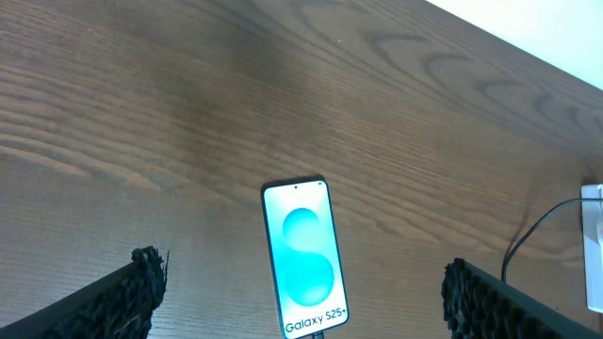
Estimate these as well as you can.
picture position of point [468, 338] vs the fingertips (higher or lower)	Lower
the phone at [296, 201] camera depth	326 millimetres
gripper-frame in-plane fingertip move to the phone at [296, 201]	Left by 8 millimetres; down by 101 millimetres
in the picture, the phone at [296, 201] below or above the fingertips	Above
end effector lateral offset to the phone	Left by 8 millimetres
